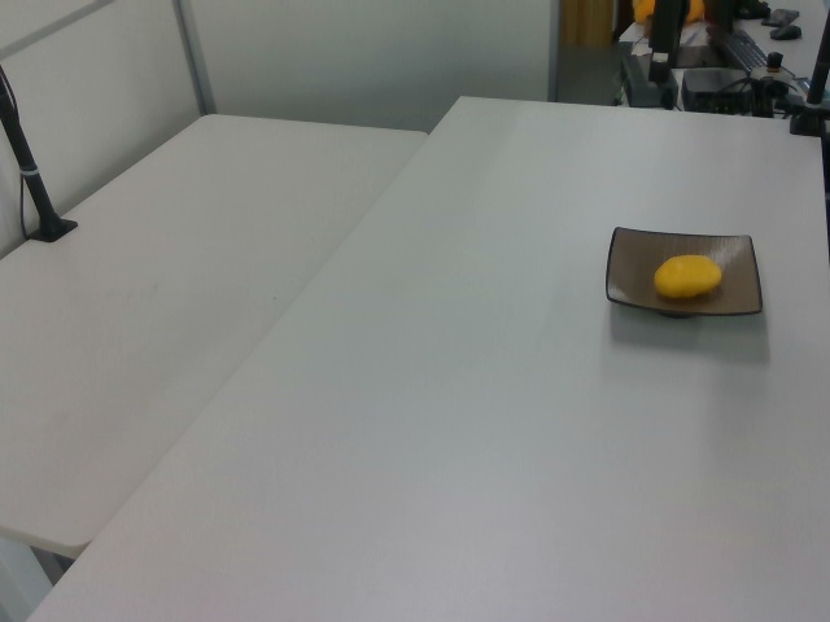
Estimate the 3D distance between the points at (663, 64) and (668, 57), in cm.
1.0
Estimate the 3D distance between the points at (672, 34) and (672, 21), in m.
0.01
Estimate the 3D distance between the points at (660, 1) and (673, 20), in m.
0.02
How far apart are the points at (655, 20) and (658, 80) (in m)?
0.08
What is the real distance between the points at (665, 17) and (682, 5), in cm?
4.6
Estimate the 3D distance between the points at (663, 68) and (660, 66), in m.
0.003
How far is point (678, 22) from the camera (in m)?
0.90
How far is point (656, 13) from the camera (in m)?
0.87
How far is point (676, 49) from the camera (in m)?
0.99
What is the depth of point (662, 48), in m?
0.88
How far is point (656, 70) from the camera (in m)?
0.92
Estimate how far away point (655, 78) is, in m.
0.92
